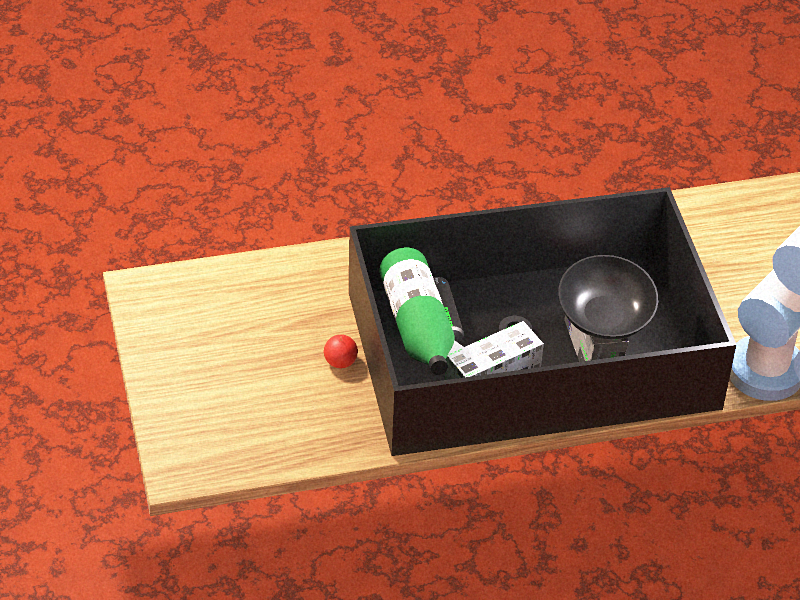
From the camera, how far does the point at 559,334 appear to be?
155.92 inches

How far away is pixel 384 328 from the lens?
155.81 inches

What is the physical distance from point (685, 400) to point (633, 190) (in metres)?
1.43

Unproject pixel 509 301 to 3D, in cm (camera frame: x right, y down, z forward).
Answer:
(20.2, 0.3, 401.4)

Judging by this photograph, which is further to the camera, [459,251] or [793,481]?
[793,481]

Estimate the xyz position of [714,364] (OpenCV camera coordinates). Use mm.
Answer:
(544, 111, 3754)

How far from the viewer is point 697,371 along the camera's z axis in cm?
375.8

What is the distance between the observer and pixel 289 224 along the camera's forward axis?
5056 mm

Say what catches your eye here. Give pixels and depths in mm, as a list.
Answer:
- bowl [608,297]: 3875 mm

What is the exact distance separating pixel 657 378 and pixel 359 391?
20.77 inches

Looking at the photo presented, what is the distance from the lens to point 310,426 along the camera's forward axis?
3794 mm

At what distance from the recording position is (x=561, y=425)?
378.8cm

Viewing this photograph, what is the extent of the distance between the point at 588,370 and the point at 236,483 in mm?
630

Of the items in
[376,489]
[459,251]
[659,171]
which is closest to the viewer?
[459,251]

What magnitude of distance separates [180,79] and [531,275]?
1.63 metres

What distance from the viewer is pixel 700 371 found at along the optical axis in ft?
12.34

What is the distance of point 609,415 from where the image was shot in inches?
149.45

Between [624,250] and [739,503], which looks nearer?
[624,250]
